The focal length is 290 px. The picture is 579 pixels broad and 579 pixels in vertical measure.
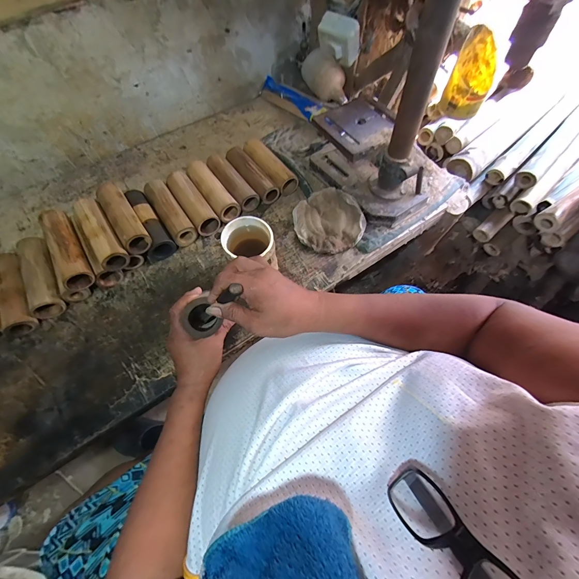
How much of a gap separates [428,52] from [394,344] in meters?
0.434

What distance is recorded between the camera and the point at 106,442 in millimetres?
972

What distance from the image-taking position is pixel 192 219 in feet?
2.150

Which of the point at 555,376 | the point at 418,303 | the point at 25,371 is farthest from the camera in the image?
the point at 25,371

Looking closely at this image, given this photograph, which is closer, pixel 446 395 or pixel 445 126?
pixel 446 395

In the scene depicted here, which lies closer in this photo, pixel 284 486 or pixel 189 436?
pixel 284 486

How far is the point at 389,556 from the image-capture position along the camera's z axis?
0.182 meters

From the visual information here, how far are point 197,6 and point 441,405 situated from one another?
0.950 m

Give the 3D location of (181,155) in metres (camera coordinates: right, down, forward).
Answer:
(-0.303, -0.377, 0.822)

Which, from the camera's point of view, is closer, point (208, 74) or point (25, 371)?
point (25, 371)

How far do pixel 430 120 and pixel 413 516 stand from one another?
3.079 ft

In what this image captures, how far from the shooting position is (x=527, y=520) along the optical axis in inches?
6.53

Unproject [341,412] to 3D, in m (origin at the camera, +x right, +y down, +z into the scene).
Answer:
(0.053, 0.126, 0.299)

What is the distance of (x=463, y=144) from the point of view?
2.774 ft

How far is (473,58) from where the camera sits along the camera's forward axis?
25.41 inches

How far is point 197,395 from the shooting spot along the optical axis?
1.374 ft

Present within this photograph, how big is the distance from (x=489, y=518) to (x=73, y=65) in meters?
0.997

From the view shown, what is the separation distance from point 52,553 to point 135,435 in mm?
533

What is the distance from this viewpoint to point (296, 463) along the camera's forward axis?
265 millimetres

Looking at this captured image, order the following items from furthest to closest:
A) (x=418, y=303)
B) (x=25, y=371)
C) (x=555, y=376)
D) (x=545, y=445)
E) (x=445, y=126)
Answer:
(x=445, y=126) → (x=25, y=371) → (x=418, y=303) → (x=555, y=376) → (x=545, y=445)

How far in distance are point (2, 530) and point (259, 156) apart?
1312mm

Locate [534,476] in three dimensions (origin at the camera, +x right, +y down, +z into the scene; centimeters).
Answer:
(14.8, 11.3, 17.6)

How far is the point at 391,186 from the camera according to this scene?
2.098 ft
